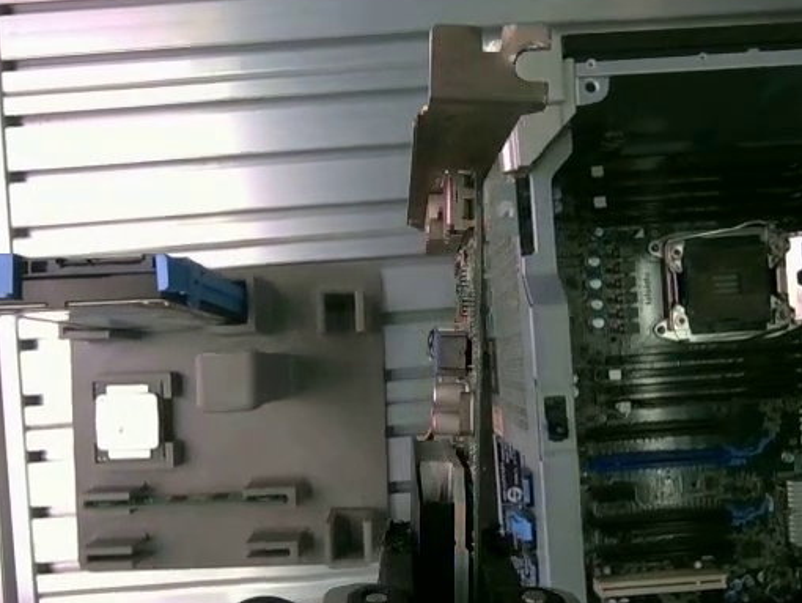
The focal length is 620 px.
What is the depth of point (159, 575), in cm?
43.8
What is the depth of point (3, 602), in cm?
43.8
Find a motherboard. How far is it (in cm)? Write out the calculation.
Position in the image: (747, 353)
Opposite edges: (736, 147), (736, 602)
Size in the image = 602 - 147 = 455 px
Actual size ≈ 31.0 cm
Depth = focal length × actual size / size in the image = 620 × 31.0 / 455 = 42.2 cm
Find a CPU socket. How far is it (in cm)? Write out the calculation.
Position in the image: (725, 282)
Opposite edges: (665, 287), (785, 278)
Size in the image = √((785 - 665)² + (287 - 278)²) = 120 px
Actual size ≈ 8.1 cm
Depth = focal length × actual size / size in the image = 620 × 8.1 / 120 = 41.9 cm
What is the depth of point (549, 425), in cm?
27.1
